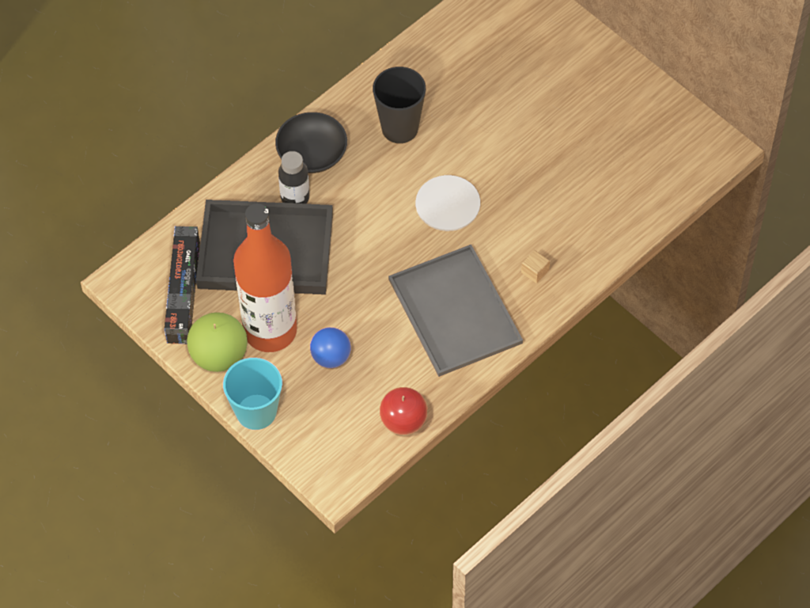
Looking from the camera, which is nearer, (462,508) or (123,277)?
(123,277)

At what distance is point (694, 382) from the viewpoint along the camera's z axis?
9.931 ft

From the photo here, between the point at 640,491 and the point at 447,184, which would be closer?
the point at 640,491

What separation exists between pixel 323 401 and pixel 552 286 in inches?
14.60

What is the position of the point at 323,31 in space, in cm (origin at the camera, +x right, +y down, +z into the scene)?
(-15.4, -51.6, 447.9)

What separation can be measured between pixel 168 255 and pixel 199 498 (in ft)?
2.350

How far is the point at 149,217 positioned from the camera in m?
4.270

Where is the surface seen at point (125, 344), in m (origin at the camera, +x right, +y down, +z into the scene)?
(-0.489, 0.071, 4.136)

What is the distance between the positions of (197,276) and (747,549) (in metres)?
1.108

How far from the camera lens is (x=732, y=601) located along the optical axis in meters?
3.881

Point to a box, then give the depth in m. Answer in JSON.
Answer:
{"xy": [182, 284], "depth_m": 3.313}

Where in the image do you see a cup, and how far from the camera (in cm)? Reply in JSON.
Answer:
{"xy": [253, 392], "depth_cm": 326.3}

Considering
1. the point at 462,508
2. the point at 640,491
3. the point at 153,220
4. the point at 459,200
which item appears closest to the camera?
the point at 640,491

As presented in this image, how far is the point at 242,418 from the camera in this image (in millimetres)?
3212

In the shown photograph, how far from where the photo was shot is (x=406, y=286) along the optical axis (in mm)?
3355

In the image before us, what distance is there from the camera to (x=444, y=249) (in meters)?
3.389

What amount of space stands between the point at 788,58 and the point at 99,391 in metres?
1.428

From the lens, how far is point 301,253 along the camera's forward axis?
3384 millimetres

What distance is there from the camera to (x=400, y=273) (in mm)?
3357
